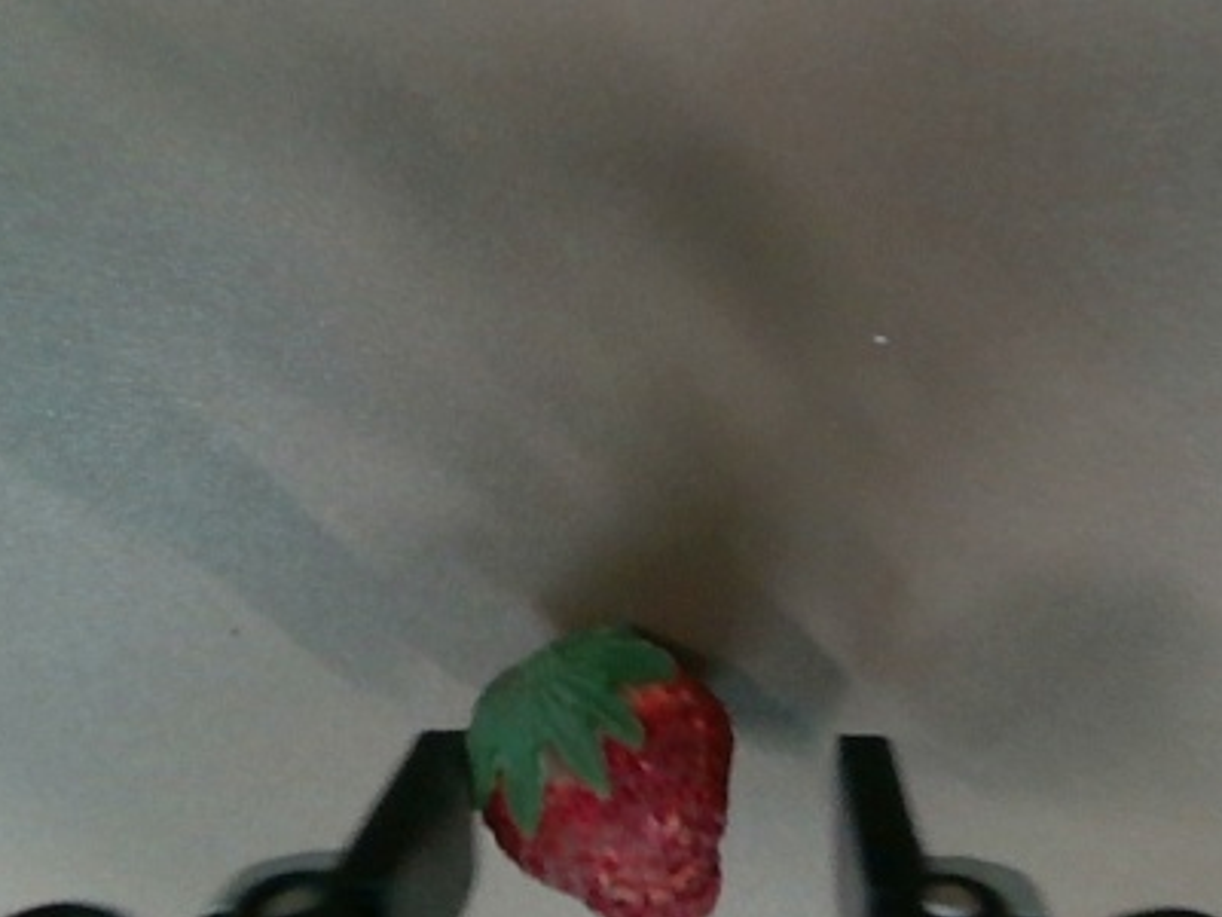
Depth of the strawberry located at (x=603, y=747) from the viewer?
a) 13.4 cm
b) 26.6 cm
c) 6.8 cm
a) 13.4 cm
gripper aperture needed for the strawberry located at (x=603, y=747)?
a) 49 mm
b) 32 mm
b) 32 mm
